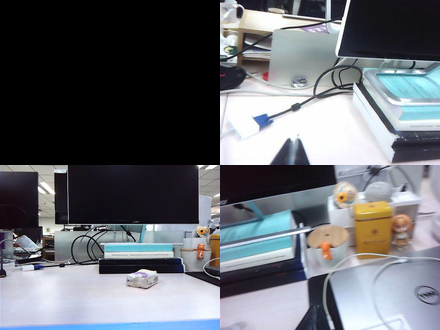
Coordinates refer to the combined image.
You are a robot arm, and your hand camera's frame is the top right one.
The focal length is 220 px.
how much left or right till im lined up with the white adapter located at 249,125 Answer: Left: 5 in
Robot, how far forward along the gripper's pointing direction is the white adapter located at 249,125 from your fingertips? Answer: Approx. 10 in
